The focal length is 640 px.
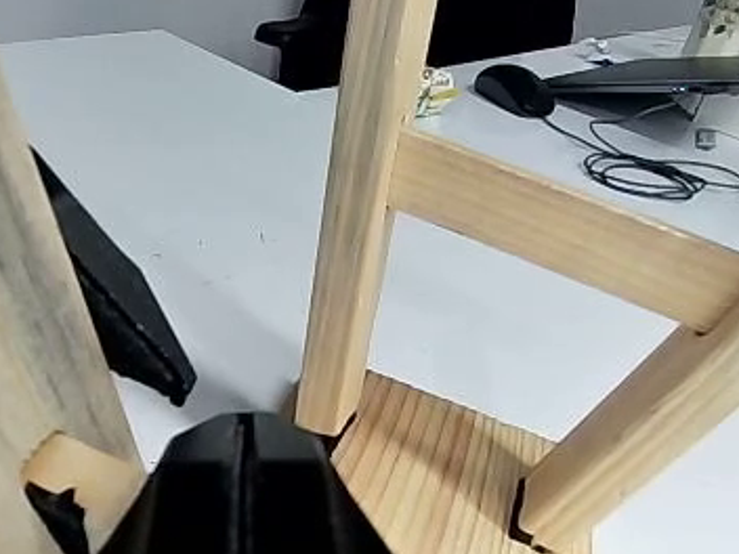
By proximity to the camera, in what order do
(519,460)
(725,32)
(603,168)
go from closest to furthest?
(519,460) → (603,168) → (725,32)

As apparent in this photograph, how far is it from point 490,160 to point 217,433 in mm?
144

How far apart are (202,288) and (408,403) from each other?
0.147m

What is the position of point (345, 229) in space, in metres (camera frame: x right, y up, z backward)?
(-0.008, 0.015, -0.217)

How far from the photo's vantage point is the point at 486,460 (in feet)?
0.935

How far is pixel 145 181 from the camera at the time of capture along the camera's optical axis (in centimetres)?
47.5

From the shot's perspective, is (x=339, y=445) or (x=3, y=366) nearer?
(x=3, y=366)

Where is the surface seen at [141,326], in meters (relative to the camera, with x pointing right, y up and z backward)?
(-0.043, -0.009, -0.115)

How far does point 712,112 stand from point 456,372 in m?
0.653

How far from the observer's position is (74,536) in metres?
0.087

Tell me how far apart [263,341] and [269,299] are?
1.67 inches

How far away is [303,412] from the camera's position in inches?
10.27

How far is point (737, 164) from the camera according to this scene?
2.473 feet

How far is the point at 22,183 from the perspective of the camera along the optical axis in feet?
0.247

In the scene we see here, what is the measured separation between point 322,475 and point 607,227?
0.483 feet

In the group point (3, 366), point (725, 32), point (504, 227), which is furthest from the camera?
point (725, 32)

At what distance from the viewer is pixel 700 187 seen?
67.0cm

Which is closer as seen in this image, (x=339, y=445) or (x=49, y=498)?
(x=49, y=498)

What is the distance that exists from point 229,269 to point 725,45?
0.927 metres

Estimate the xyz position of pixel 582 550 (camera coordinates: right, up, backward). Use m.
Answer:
(0.087, -0.112, -0.263)

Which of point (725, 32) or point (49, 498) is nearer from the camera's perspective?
point (49, 498)

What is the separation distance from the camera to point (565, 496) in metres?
0.239

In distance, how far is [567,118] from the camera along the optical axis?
780 millimetres
